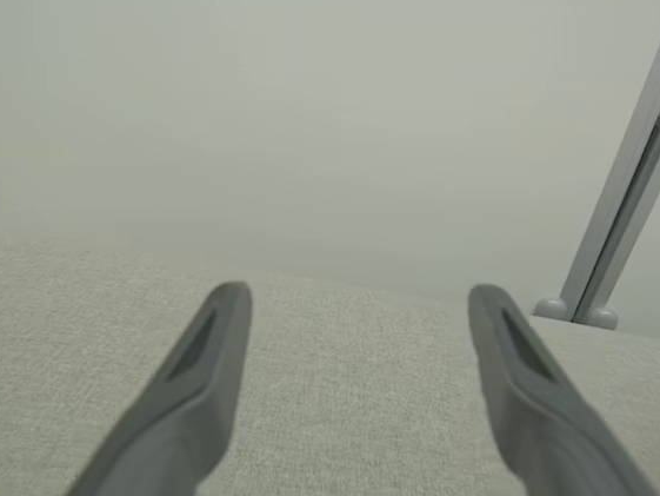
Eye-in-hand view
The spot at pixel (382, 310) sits 40.3 centimetres from the camera.
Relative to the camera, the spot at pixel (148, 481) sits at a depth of 6.9 centimetres.
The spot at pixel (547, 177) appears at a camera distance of 65.8 centimetres.
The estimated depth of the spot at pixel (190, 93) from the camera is 66.7 centimetres.
